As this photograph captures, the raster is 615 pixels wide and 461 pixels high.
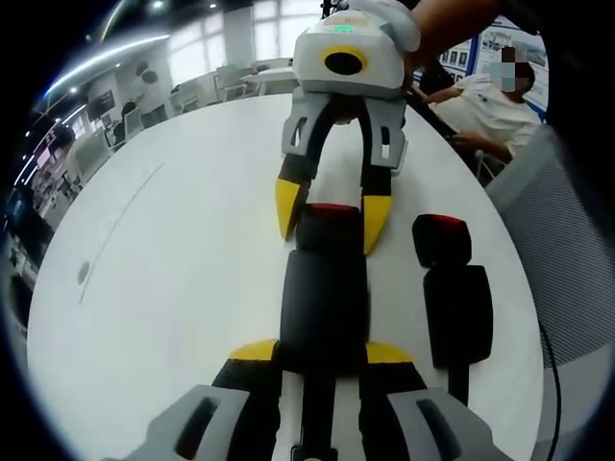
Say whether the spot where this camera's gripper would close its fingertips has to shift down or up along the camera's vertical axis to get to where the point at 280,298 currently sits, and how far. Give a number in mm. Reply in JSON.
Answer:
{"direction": "up", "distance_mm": 22}

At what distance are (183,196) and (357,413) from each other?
0.941ft

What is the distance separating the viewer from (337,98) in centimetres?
13.9

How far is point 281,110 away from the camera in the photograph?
409 millimetres

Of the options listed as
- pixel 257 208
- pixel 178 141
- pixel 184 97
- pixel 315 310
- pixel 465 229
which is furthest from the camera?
pixel 184 97

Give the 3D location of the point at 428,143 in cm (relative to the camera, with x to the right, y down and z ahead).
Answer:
(21.1, -19.6, 30.8)

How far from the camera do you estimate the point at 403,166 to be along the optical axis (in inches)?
9.71

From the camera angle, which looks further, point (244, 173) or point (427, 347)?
point (244, 173)

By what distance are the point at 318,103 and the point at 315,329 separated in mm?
165

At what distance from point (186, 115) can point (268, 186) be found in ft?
2.357

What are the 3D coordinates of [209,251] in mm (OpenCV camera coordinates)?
(-97, 4, 165)

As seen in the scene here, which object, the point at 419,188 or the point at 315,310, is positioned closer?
the point at 315,310

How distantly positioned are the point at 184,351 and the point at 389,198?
19.0 cm

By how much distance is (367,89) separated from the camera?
0.383 ft

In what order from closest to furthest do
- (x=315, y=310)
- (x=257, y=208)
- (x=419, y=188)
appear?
1. (x=315, y=310)
2. (x=257, y=208)
3. (x=419, y=188)

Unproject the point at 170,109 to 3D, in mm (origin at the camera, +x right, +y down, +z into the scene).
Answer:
(-2714, -2561, 2372)

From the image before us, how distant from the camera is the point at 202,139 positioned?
1.091 feet

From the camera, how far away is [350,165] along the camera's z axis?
242mm

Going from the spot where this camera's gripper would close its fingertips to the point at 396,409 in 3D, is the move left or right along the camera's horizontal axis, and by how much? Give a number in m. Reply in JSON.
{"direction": "right", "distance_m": 0.022}

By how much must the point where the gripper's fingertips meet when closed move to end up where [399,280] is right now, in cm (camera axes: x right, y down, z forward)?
(6.0, -3.2, 3.1)

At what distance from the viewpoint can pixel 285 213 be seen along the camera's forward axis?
0.517 ft

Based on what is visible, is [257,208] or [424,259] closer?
[424,259]

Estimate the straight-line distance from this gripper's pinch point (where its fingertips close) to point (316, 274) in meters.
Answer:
0.043

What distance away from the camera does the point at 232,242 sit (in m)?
0.170

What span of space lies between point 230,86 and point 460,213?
2547mm

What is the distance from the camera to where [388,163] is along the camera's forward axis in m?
0.136
